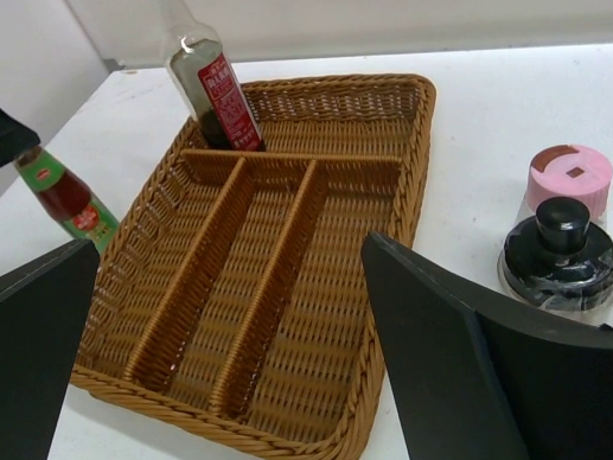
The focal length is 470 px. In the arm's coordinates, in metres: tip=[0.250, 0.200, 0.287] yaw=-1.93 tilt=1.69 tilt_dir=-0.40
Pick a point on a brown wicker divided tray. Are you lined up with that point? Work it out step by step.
Brown wicker divided tray: at (351, 402)
Spot straight below the gripper: (354, 449)
Gap right in the picture ≈ 0.003 m
Gap up in the picture ≈ 0.026 m
Picture right, in the arm's axes = (cos(yaw), sin(yaw)) = (cos(-1.93), sin(-1.93)) = (-0.352, -0.936)
Picture up, in the arm's axes = (-sin(yaw), cos(yaw)) = (0.936, -0.352)
Move = gap right · picture right + gap up · picture up = 0.003 · (-0.352, -0.936) + 0.026 · (0.936, -0.352) = (0.023, -0.012) m
Target = tip + move = (0.250, 0.200) + (0.023, -0.012) = (0.273, 0.188) m
Length of the move = √(0.023² + (-0.012)²) = 0.026 m
Lined up (within 0.02 m)? 0.026 ≥ 0.02, so no
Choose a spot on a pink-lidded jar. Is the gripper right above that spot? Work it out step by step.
Pink-lidded jar: at (569, 179)
Spot straight below the gripper: (354, 449)
Gap right in the picture ≈ 0.172 m
Gap up in the picture ≈ 0.124 m
Picture right, in the arm's axes = (cos(yaw), sin(yaw)) = (cos(-1.93), sin(-1.93)) = (-0.352, -0.936)
Picture up, in the arm's axes = (-sin(yaw), cos(yaw)) = (0.936, -0.352)
Move = gap right · picture right + gap up · picture up = 0.172 · (-0.352, -0.936) + 0.124 · (0.936, -0.352) = (0.056, -0.205) m
Target = tip + move = (0.250, 0.200) + (0.056, -0.205) = (0.306, -0.005) m
Length of the move = √(0.056² + (-0.205)²) = 0.213 m
Lined up (within 0.02 m)? 0.213 ≥ 0.02, so no
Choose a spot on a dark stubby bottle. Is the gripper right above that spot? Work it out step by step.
Dark stubby bottle: at (561, 251)
Spot straight below the gripper: (354, 449)
Gap right in the picture ≈ 0.139 m
Gap up in the picture ≈ 0.066 m
Picture right, in the arm's axes = (cos(yaw), sin(yaw)) = (cos(-1.93), sin(-1.93)) = (-0.352, -0.936)
Picture up, in the arm's axes = (-sin(yaw), cos(yaw)) = (0.936, -0.352)
Move = gap right · picture right + gap up · picture up = 0.139 · (-0.352, -0.936) + 0.066 · (0.936, -0.352) = (0.013, -0.153) m
Target = tip + move = (0.250, 0.200) + (0.013, -0.153) = (0.263, 0.047) m
Length of the move = √(0.013² + (-0.153)²) = 0.154 m
Lined up (within 0.02 m)? 0.154 ≥ 0.02, so no
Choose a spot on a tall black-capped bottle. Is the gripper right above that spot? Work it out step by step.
Tall black-capped bottle: at (198, 58)
Spot straight below the gripper: (354, 449)
Gap right in the picture ≈ -0.071 m
Gap up in the picture ≈ 0.327 m
Picture right, in the arm's axes = (cos(yaw), sin(yaw)) = (cos(-1.93), sin(-1.93)) = (-0.352, -0.936)
Picture up, in the arm's axes = (-sin(yaw), cos(yaw)) = (0.936, -0.352)
Move = gap right · picture right + gap up · picture up = -0.071 · (-0.352, -0.936) + 0.327 · (0.936, -0.352) = (0.331, -0.049) m
Target = tip + move = (0.250, 0.200) + (0.331, -0.049) = (0.581, 0.151) m
Length of the move = √(0.331² + (-0.049)²) = 0.335 m
Lined up (within 0.02 m)? 0.335 ≥ 0.02, so no
